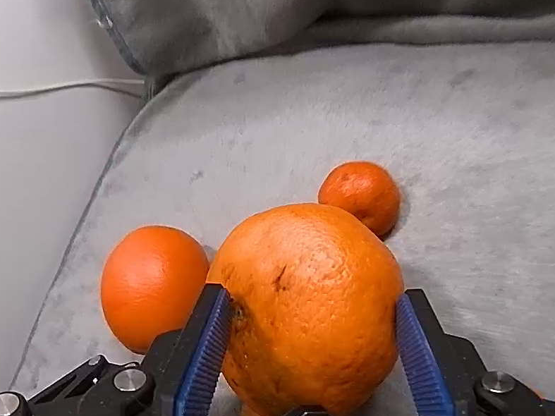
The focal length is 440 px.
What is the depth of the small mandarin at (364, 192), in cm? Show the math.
Real span ≈ 3.7 cm
Endpoints: (329, 172), (399, 213)
Span in pixels = √((399 - 329)² + (213 - 172)²) = 81 px
Distance from the camera = focal length · real span / span in pixels = 440 · 3.7 / 81 = 20.1 cm
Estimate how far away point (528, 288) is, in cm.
15.0
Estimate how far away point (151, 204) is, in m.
0.325
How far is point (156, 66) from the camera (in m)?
0.369
